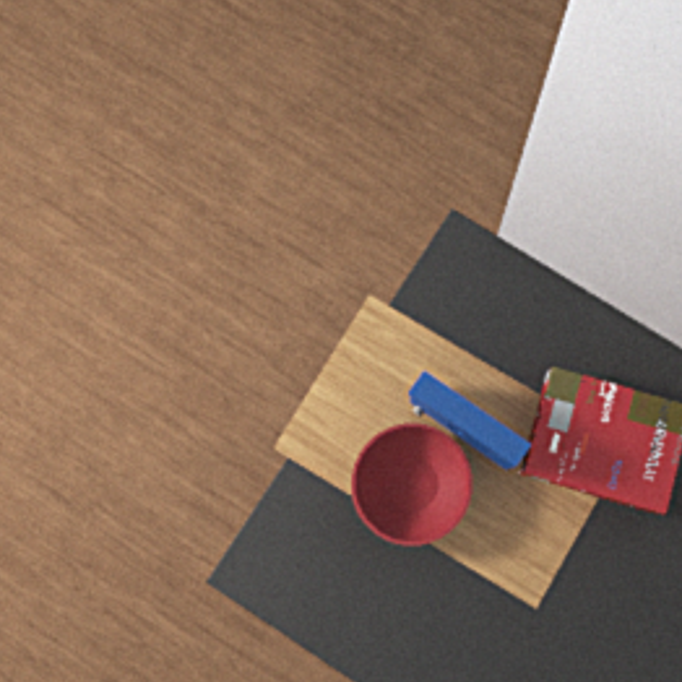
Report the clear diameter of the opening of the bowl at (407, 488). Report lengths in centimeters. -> Approx. 13.0 centimetres.
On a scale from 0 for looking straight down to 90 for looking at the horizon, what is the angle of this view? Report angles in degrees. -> Approx. 12 deg.
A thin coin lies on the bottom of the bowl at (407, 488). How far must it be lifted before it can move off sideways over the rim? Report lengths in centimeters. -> Approx. 4.0 centimetres.
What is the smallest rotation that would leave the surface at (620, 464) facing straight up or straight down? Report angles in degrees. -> Approx. 0 deg.
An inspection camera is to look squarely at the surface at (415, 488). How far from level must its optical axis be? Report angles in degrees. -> Approx. 90 deg.
